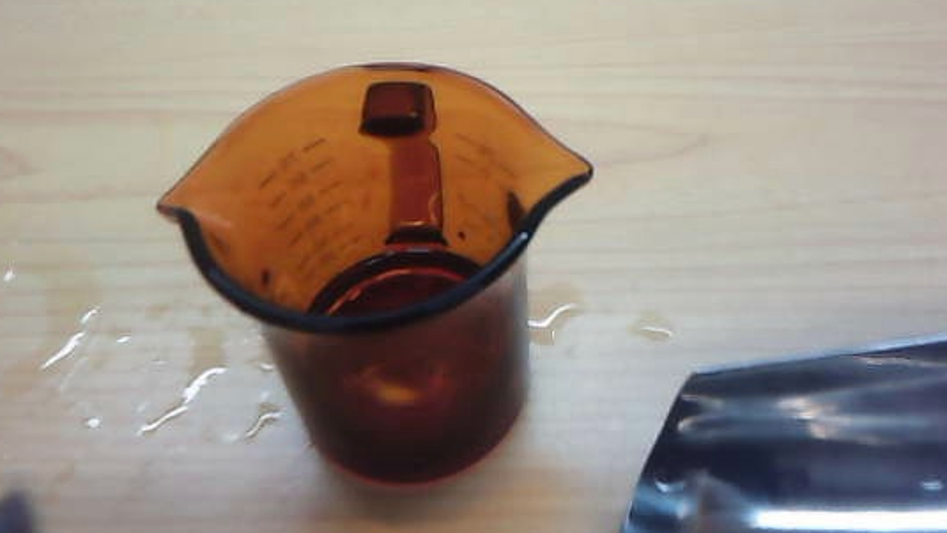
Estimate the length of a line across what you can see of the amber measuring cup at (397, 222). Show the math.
True size ~ 7.8 cm
Opposite edges: (303, 79), (519, 406)
Size in the image = sqrt((519 - 303)**2 + (406 - 79)**2) = 392 px
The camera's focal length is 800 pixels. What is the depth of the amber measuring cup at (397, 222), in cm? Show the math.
Depth = focal length * true size / size in the image = 800 * 7.8 / 392 = 15.9 cm
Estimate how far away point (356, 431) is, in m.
0.149
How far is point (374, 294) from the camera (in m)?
0.178
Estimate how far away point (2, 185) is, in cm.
23.0
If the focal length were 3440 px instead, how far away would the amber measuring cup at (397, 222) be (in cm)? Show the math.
Depth = focal length * true size / size in the image = 3440 * 7.8 / 392 = 68.4 cm
